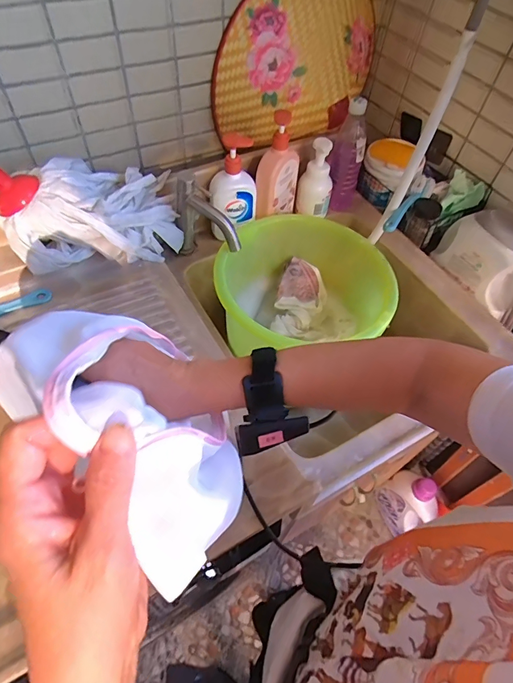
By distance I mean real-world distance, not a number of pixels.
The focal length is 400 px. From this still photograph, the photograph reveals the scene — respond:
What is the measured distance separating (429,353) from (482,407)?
0.07m

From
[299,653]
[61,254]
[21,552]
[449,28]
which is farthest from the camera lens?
[449,28]

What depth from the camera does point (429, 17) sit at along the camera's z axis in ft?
2.81

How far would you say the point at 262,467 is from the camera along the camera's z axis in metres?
0.49

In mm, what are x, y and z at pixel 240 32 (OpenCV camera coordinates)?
(-29, -583, 758)

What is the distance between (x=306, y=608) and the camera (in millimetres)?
400

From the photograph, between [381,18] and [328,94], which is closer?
[328,94]

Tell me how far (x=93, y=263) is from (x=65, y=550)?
0.61m

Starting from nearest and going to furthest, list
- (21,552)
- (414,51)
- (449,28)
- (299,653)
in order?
(21,552) → (299,653) → (449,28) → (414,51)

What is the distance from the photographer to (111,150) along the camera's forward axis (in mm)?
811

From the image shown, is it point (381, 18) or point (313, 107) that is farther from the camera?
point (381, 18)

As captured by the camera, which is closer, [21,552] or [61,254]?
[21,552]

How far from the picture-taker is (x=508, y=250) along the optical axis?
743mm

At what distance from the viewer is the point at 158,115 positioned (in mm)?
812

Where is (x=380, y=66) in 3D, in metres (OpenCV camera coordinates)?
(0.299, -0.664, 0.973)

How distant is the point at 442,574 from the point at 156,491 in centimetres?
18.9

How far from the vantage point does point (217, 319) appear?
32.68 inches

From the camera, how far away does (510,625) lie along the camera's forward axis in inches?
8.02

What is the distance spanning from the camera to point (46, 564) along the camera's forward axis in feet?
0.55

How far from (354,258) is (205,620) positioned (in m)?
1.06

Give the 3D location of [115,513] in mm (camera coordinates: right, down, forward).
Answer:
(-64, 78, 183)

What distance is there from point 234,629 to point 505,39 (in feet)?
4.92

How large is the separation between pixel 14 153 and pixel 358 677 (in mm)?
878
